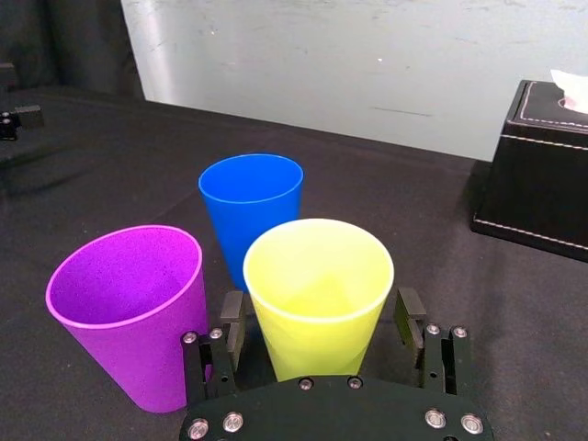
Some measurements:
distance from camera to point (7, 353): 0.217 meters
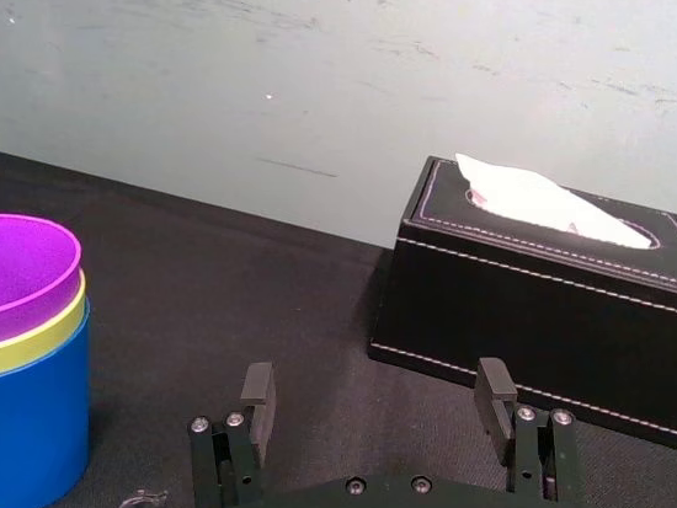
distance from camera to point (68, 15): 0.684 meters
